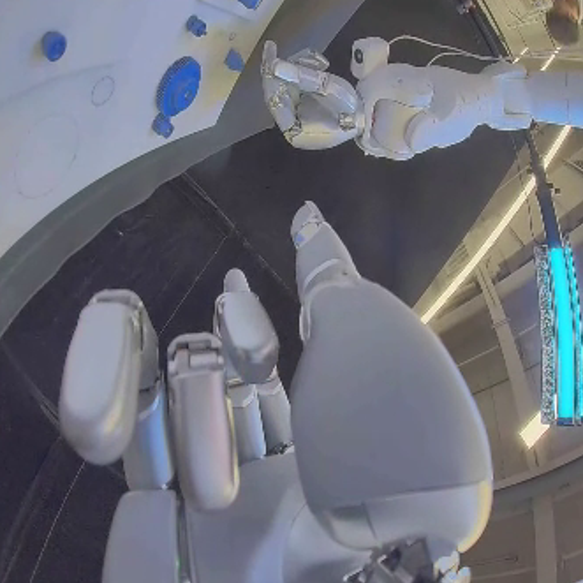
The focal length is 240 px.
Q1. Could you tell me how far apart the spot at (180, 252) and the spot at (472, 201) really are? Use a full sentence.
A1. The vector from the spot at (180, 252) to the spot at (472, 201) has a length of 149.1 centimetres.

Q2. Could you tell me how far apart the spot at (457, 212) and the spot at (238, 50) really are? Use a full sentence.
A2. The vector from the spot at (457, 212) to the spot at (238, 50) has a length of 131.7 centimetres.

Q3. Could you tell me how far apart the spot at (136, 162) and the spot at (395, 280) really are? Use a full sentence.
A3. The vector from the spot at (136, 162) to the spot at (395, 280) has a length of 127.0 centimetres.

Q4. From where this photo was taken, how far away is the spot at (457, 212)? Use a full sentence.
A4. Along the camera's viewing axis, the spot at (457, 212) is 112.1 centimetres out.

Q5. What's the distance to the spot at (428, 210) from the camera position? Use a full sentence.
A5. The distance between the lens and the spot at (428, 210) is 111.8 centimetres.

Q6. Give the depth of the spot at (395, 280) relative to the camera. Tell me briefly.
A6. The depth of the spot at (395, 280) is 125.8 centimetres.

